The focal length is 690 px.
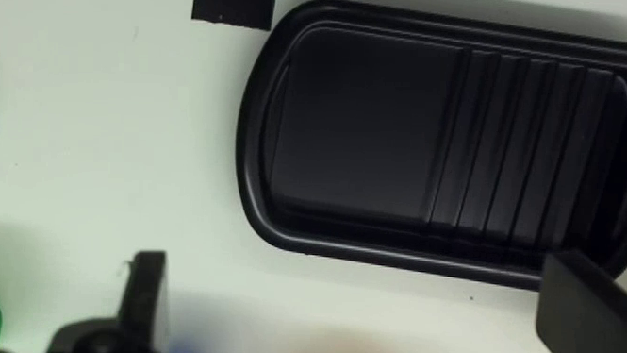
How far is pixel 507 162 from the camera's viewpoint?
1.511 ft

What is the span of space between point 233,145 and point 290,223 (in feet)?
0.207

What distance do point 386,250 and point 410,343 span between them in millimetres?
82

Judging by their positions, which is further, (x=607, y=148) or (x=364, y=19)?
(x=607, y=148)

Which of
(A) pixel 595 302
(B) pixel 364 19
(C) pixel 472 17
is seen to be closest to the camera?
(A) pixel 595 302

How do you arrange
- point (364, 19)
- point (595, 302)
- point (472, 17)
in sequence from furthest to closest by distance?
point (472, 17)
point (364, 19)
point (595, 302)

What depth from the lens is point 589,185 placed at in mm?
468

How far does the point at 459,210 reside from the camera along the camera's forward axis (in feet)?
1.536

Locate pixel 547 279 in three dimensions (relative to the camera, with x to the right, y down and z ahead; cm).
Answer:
(5.2, 2.3, 16.4)

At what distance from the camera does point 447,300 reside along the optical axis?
19.01 inches

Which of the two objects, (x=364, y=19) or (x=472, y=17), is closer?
(x=364, y=19)

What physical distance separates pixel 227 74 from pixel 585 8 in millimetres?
221

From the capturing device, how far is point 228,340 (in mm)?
481

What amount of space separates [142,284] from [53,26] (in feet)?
1.119

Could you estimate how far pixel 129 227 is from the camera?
0.459 m

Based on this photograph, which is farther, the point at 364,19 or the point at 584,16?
the point at 584,16

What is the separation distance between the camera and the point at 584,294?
147 millimetres

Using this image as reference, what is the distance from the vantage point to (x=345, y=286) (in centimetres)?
47.8

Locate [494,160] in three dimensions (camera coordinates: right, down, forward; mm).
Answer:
(113, -10, 462)

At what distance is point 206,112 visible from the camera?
0.446 m

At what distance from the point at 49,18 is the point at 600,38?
1.091ft

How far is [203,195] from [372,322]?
146 millimetres

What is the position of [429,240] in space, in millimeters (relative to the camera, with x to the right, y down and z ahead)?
(74, 42, 465)
